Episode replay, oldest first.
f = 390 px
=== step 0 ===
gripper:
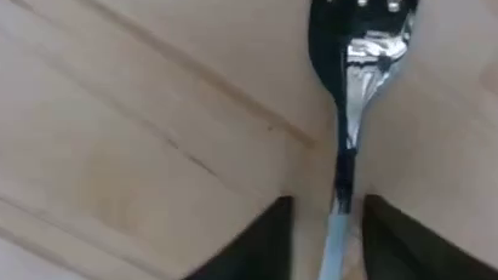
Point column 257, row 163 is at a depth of 10.8 cm.
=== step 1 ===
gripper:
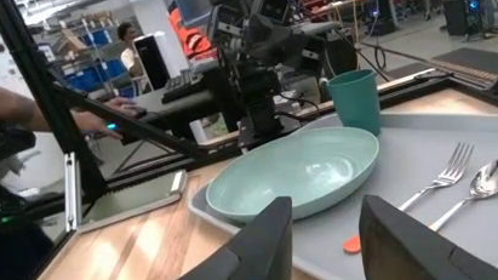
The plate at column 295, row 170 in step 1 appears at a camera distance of 61.2 cm.
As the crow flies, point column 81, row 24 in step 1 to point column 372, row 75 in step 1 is 360.1 cm.
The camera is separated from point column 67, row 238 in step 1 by 69.4 cm.
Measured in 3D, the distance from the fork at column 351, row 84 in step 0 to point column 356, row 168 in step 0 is 2.4 cm.
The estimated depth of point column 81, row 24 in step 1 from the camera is 365.8 cm.
